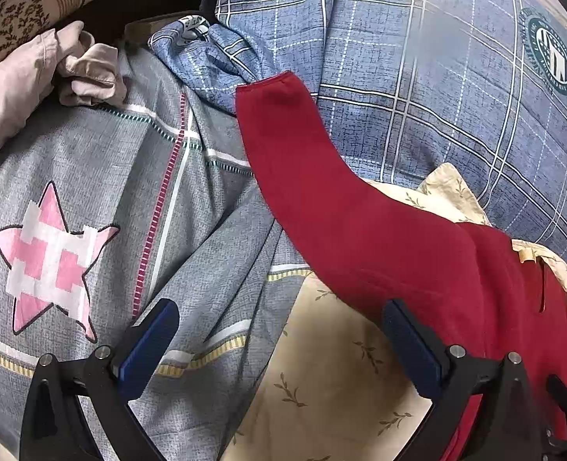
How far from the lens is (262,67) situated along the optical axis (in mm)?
227

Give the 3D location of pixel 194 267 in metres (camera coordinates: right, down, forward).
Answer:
(-0.066, 0.027, 0.168)

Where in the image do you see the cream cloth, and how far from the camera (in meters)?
(331, 384), 0.119 meters

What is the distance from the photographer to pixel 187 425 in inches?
3.71

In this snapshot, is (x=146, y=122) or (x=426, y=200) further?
(x=426, y=200)

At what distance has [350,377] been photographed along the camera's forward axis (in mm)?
121

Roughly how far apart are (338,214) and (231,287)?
0.097 meters

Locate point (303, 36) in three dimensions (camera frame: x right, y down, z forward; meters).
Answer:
(0.023, -0.222, 0.210)

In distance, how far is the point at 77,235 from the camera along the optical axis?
110mm

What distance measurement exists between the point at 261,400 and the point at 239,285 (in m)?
0.080

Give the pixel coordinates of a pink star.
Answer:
(54,255)

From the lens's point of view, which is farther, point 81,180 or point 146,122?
point 146,122

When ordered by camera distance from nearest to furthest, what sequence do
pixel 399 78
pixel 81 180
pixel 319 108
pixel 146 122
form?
pixel 81 180 → pixel 146 122 → pixel 399 78 → pixel 319 108

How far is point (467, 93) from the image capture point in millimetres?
185

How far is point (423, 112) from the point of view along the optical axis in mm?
213

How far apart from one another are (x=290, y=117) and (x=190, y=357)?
229 millimetres

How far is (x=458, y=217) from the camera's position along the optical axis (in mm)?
225

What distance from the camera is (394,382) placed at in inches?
4.56

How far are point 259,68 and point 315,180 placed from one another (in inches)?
5.97
